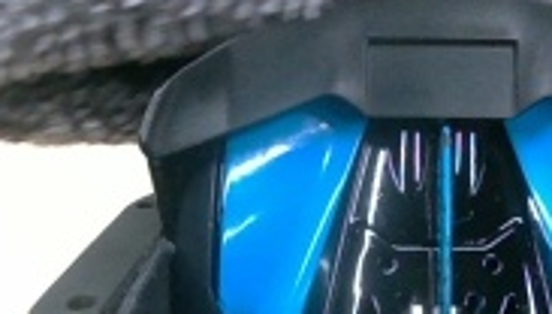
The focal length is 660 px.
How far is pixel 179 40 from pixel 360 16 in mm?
29

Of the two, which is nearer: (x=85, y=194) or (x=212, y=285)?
(x=212, y=285)

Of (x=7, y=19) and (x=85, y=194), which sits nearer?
(x=7, y=19)

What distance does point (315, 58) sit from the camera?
0.073 m

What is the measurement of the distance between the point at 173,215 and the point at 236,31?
2.5 cm

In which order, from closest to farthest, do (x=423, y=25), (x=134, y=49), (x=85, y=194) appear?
(x=423, y=25) < (x=134, y=49) < (x=85, y=194)

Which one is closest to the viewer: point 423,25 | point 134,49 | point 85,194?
point 423,25

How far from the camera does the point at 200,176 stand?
7.7 cm

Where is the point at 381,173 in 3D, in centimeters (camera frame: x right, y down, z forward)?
(1.2, 0.2, 7.4)

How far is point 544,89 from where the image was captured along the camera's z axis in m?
0.068

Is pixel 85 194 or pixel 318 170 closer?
pixel 318 170

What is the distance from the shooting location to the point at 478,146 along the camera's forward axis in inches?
2.84

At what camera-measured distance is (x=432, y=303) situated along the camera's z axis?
73mm

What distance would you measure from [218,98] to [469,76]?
0.028 m

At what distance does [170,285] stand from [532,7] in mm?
53

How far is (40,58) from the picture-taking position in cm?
9.3

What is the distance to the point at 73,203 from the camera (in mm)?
194

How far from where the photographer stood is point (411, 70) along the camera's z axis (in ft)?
0.232

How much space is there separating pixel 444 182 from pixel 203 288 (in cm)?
3.1

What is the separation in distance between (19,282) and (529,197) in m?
0.150

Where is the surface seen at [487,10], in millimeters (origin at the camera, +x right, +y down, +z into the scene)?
(23, -16, 70)

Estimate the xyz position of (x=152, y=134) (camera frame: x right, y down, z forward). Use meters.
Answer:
(-0.014, -0.002, 0.076)

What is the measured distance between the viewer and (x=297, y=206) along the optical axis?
0.246 ft
